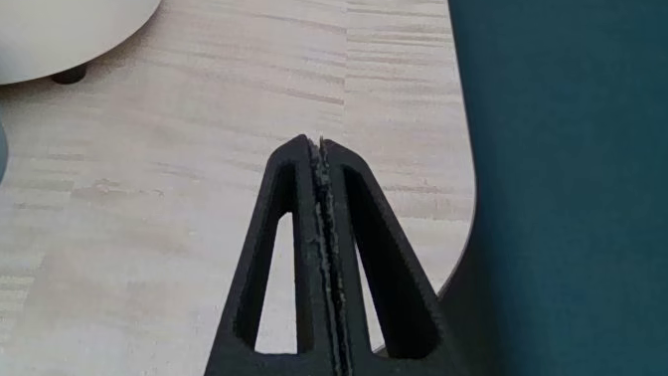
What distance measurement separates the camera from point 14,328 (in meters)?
0.242

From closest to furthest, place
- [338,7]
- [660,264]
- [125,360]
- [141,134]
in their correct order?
[125,360] < [141,134] < [338,7] < [660,264]

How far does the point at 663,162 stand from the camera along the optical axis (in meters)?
0.727

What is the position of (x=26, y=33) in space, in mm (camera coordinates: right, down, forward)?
(-156, -78, 303)

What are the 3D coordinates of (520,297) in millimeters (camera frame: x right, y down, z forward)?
(165, 99, 598)

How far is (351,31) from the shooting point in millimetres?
397

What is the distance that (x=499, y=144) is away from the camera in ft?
2.375

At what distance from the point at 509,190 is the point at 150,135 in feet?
1.473

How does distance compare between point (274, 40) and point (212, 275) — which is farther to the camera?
point (274, 40)

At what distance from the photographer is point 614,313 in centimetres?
59.2

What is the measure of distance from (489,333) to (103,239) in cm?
42.7

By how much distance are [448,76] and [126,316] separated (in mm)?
227

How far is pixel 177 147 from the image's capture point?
31.7 centimetres

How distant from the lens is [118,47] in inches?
14.58

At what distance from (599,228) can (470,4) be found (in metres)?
0.391

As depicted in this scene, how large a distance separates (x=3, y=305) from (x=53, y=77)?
148mm

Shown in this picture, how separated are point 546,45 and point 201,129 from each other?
2.106 feet

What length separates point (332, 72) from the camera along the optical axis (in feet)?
1.209

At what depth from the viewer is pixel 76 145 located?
31.1 centimetres

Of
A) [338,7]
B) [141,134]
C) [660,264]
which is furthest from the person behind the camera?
[660,264]

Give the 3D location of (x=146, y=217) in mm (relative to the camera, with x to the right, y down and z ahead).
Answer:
(-87, 13, 285)

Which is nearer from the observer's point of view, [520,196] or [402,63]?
[402,63]

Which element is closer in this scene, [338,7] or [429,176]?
[429,176]
